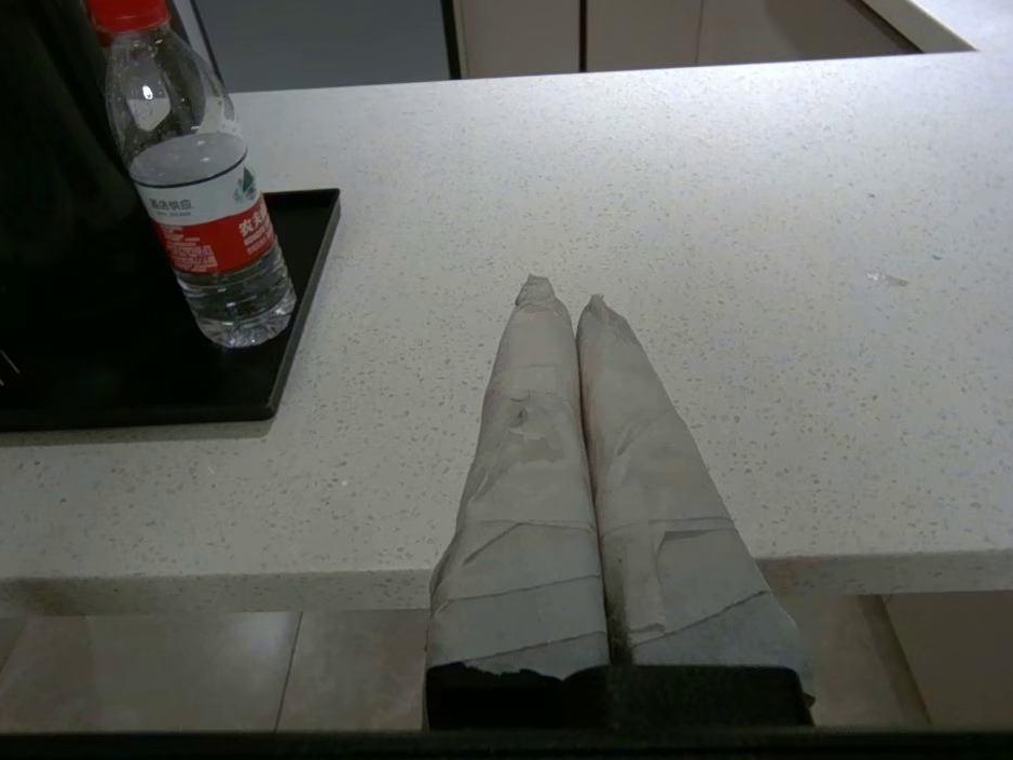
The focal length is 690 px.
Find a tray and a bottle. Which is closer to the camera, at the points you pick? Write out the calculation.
Tray: pixel (158, 378), depth ≈ 41.0 cm
Bottle: pixel (177, 130), depth ≈ 34.7 cm
Depths: 34.7 < 41.0
Closer to the camera: bottle
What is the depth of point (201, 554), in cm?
33.0
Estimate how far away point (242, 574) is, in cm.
32.2
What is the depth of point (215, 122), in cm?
35.2
